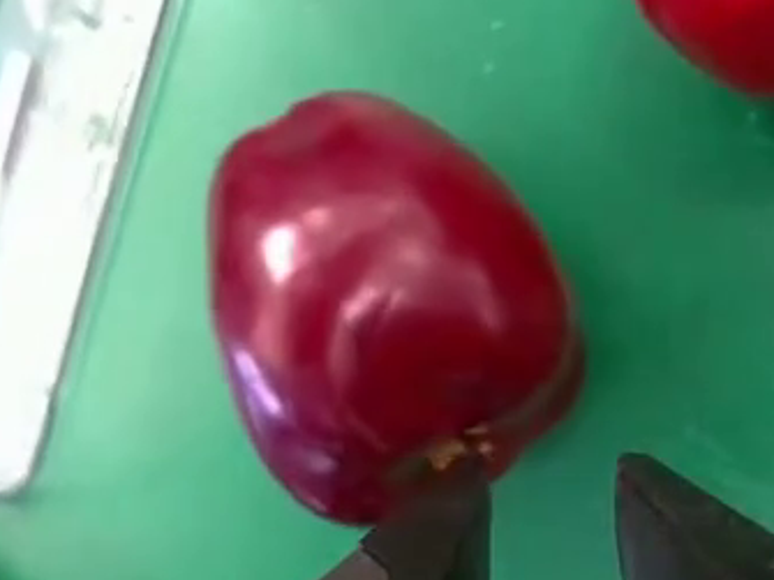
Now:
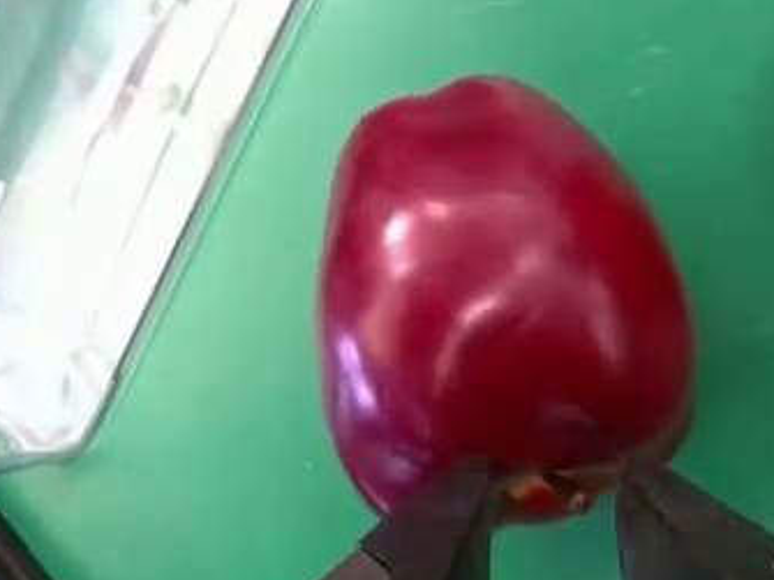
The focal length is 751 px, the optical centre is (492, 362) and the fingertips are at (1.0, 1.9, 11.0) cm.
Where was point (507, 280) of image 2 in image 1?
[379, 278]
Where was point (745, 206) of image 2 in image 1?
[598, 161]
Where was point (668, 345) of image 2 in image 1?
[544, 306]
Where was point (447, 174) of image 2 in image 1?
[310, 188]
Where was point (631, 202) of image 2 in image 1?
[488, 185]
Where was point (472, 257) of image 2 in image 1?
[344, 262]
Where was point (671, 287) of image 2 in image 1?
[539, 257]
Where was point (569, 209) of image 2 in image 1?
[430, 202]
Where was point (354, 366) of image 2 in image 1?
[254, 375]
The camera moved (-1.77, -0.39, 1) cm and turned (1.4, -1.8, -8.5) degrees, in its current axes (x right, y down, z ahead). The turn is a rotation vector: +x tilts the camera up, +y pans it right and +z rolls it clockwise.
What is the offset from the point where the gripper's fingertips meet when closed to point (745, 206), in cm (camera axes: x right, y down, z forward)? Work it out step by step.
In image 1: (598, 161)
Lens distortion: small
With the camera's turn undone = (598, 161) rotated by (-1.4, 1.8, 8.5) degrees = (649, 199)
Parallax in x = 649 - 745 = -96 px
Pixels from centre = 649 - 492 = 157 px
Depth = (focal length · move right - pixels from centre · move ahead) / parallax = (751 · (-1.77) - 157 · 1) / (-96) = (-1329.27 - 157) / (-96) = -1486.27 / (-96) = 15.5 cm
Right of the camera = (x - centre x) · depth / focal length = (745 - 492) · 15.5 / 751 = 5.2 cm
Down from the camera = (y - centre y) · depth / focal length = (206 - 362) · 15.5 / 751 = -3.2 cm
From the fingertips = (right, down, depth) - fingertips = (5.2, -3.2, 15.5) - (1.0, 1.9, 11.0) = (4.2, -5.1, 4.5) cm
Between the fingers? no
